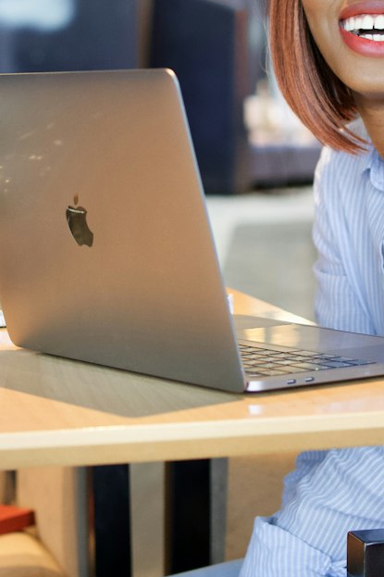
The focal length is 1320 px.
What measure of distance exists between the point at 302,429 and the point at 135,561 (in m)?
1.68

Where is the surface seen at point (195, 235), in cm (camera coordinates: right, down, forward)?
(0, -4, 92)

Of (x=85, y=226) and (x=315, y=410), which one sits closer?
(x=315, y=410)

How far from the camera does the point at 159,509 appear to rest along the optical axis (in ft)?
8.82

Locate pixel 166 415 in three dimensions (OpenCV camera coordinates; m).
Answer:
(-0.02, 0.08, 0.89)

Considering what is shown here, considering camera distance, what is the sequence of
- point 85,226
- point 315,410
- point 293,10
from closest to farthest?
point 315,410, point 85,226, point 293,10

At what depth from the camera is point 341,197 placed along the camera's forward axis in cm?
142

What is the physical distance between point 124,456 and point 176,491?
816 millimetres

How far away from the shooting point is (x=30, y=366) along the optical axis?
3.74 feet

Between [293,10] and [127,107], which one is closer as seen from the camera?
[127,107]

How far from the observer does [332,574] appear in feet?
3.60

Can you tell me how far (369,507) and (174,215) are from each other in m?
0.31

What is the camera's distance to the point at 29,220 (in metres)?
1.14

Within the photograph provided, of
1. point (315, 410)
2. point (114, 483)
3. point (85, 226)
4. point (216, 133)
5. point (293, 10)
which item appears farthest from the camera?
point (216, 133)

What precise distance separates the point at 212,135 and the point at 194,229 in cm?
704

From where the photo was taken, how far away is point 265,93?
9420 millimetres

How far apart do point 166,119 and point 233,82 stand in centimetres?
698

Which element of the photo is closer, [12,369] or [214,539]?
[12,369]

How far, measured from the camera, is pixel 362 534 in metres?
0.92

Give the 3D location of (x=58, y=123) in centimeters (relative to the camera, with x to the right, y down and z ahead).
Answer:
(-10, -13, 103)

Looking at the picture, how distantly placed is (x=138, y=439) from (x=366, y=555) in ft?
0.58

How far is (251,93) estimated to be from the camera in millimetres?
8994

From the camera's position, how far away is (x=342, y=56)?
1284 millimetres
